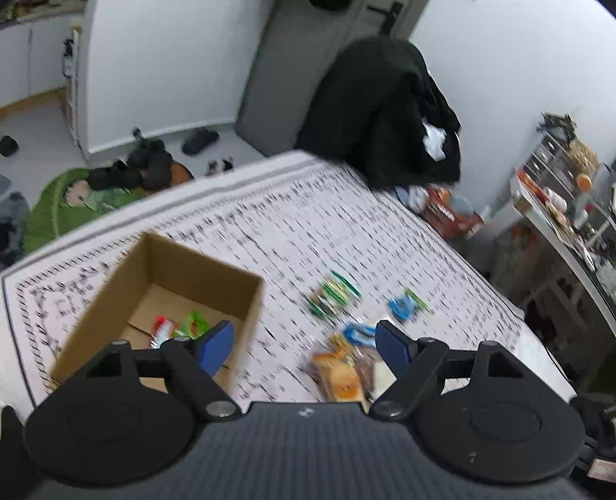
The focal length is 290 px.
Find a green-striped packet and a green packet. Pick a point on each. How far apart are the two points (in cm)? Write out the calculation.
Green-striped packet: at (333, 294), depth ≈ 40.6 cm
Green packet: at (195, 322), depth ≈ 29.2 cm
Gap across the image ≈ 16.1 cm
Depth gap = 40.6 − 29.2 = 11.4 cm
Straight-line distance = √(gap across the image² + depth gap²) = √(16.1² + 11.4²) = 19.7 cm
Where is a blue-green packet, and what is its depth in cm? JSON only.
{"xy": [406, 306], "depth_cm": 43.2}
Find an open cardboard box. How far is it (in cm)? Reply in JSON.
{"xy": [162, 292], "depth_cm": 33.4}
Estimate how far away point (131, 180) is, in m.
0.985
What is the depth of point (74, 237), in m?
0.327
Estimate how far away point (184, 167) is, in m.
1.214
